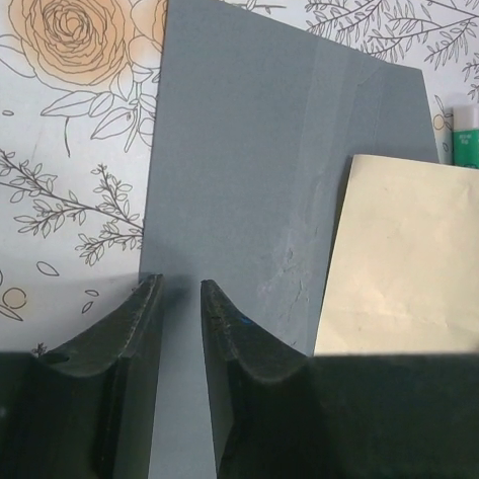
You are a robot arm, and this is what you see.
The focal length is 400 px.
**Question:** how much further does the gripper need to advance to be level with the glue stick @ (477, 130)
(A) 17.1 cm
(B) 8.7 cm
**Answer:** (B) 8.7 cm

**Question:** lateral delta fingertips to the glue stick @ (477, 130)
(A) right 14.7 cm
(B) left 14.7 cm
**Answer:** (A) right 14.7 cm

